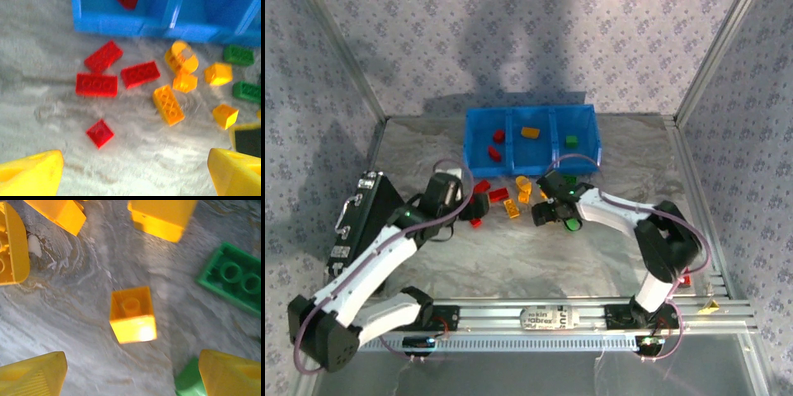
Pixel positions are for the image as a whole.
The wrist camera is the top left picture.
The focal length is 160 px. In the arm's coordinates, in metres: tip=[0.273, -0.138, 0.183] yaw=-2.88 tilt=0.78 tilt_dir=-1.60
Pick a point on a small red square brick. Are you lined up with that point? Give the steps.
Small red square brick: pixel (100, 133)
Going straight down, the gripper lands at: (105, 150)
Error right in the image ≈ -0.011 m
Error up in the image ≈ 0.026 m
Image right, in the arm's axes = (cos(yaw), sin(yaw)) = (cos(-2.88), sin(-2.88)) = (-0.966, -0.259)
Image up, in the arm's axes = (-sin(yaw), cos(yaw)) = (0.259, -0.966)
Move = error right * image right + error up * image up = -0.011 * (-0.966, -0.259) + 0.026 * (0.259, -0.966) = (0.017, -0.022) m
New position = tip + move = (0.273, -0.138) + (0.017, -0.022) = (0.290, -0.160) m
Length of the move = sqrt(0.017^2 + (-0.022)^2) = 0.028 m
Lined up (within 0.02 m)? 0.028 >= 0.02, so no
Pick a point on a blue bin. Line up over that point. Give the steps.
Blue bin: pixel (122, 24)
Going straight down, the gripper lands at: (105, 150)
Error right in the image ≈ 0.013 m
Error up in the image ≈ 0.195 m
Image right, in the arm's axes = (cos(yaw), sin(yaw)) = (cos(-2.88), sin(-2.88)) = (-0.966, -0.259)
Image up, in the arm's axes = (-sin(yaw), cos(yaw)) = (0.259, -0.966)
Move = error right * image right + error up * image up = 0.013 * (-0.966, -0.259) + 0.195 * (0.259, -0.966) = (0.038, -0.192) m
New position = tip + move = (0.273, -0.138) + (0.038, -0.192) = (0.311, -0.330) m
Length of the move = sqrt(0.038^2 + (-0.192)^2) = 0.196 m
Lined up before the move (within 0.02 m)? 0.196 >= 0.02, so no
